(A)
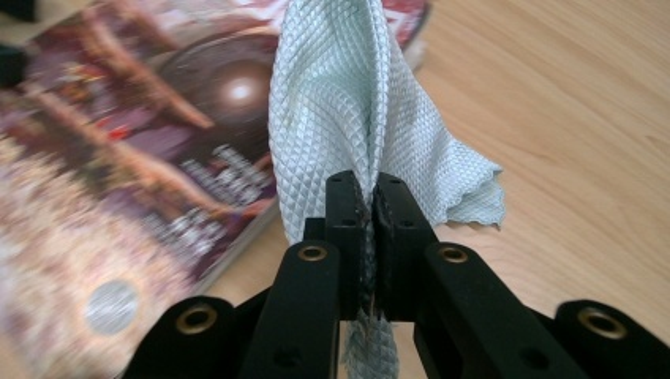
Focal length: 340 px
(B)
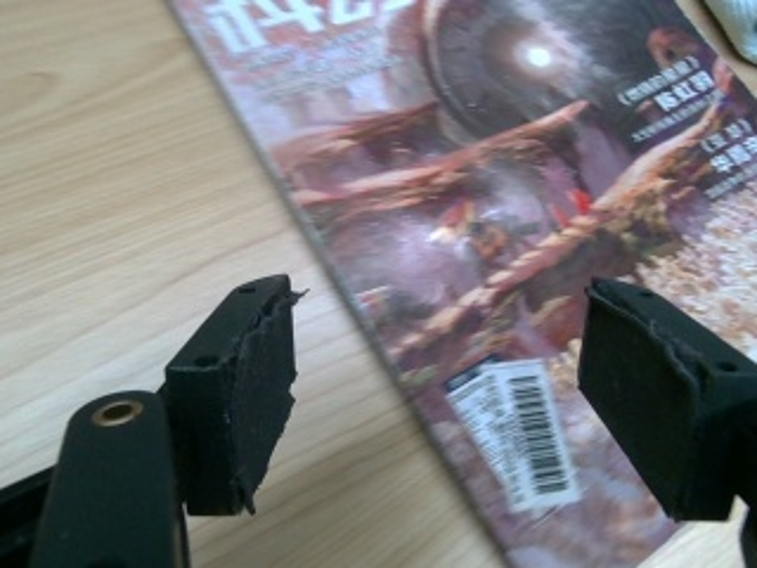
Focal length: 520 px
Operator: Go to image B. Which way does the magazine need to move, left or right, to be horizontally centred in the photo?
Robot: left
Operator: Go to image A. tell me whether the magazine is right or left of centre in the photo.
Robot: left
